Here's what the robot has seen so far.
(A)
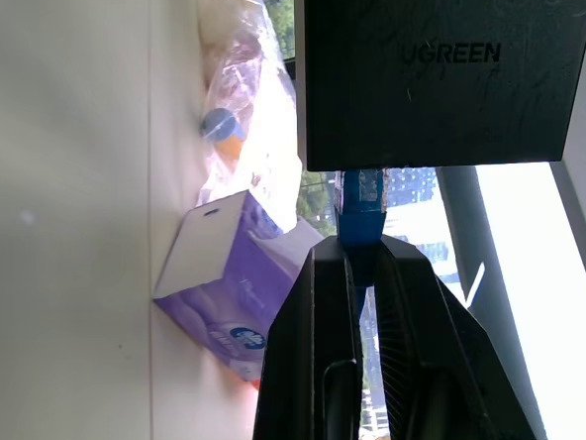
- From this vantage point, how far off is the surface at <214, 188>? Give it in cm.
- approx. 37.1 cm
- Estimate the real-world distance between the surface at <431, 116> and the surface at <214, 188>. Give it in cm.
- approx. 31.7 cm
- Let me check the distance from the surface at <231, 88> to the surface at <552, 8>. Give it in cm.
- approx. 38.4 cm
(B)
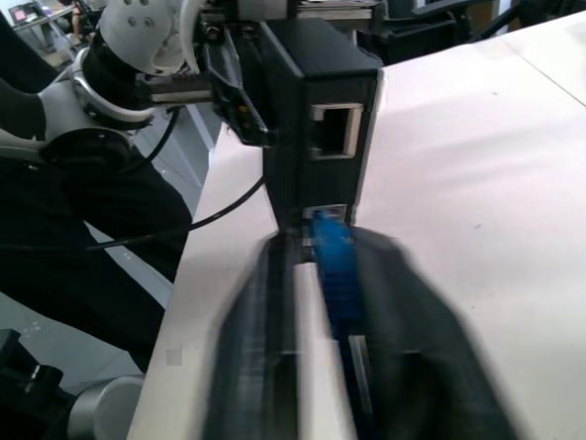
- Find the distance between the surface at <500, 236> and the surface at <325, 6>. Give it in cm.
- approx. 20.5 cm
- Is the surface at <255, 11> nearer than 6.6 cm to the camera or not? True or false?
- false
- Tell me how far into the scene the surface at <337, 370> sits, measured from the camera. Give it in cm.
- approx. 7.4 cm
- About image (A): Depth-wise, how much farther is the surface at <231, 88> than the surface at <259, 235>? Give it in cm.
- approx. 13.7 cm
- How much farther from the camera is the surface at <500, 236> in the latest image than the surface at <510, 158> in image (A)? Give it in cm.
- 20.1 cm
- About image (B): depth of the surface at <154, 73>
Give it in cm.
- approx. 25.5 cm
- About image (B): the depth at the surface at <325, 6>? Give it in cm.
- approx. 14.9 cm
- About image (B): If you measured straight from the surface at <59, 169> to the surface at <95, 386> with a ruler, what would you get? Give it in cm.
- approx. 23.4 cm
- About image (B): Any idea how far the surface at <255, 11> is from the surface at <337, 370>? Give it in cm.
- approx. 12.6 cm
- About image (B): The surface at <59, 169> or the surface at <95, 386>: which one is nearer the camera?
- the surface at <59, 169>
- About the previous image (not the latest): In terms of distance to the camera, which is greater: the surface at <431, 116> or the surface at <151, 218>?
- the surface at <151, 218>
